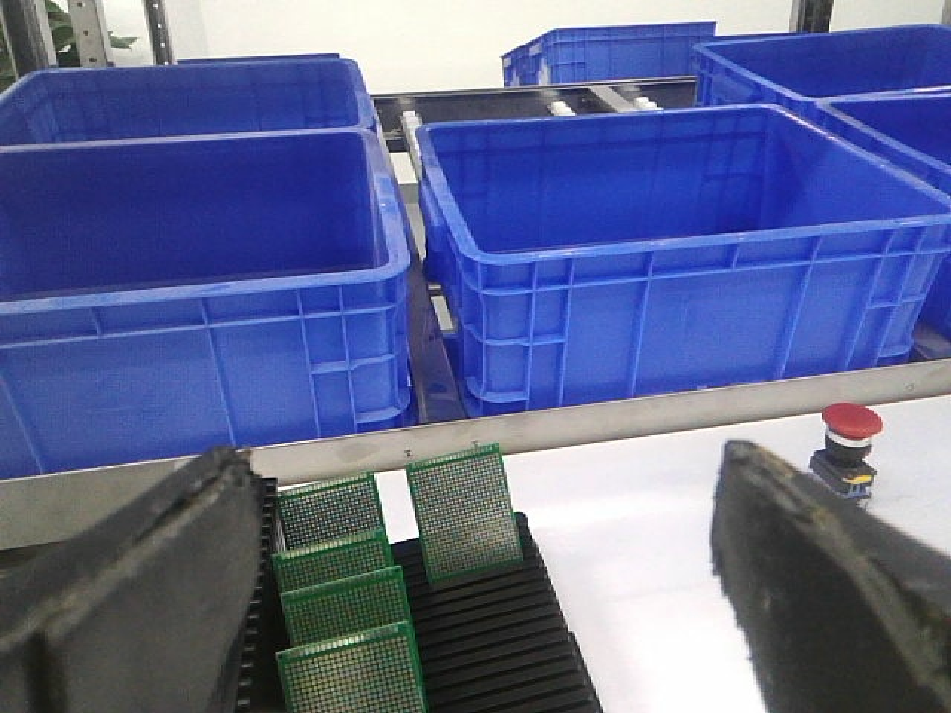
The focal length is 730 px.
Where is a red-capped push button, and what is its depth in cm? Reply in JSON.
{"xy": [847, 419], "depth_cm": 50.9}
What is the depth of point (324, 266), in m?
0.83
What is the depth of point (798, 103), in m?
0.87
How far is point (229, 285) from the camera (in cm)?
50.0
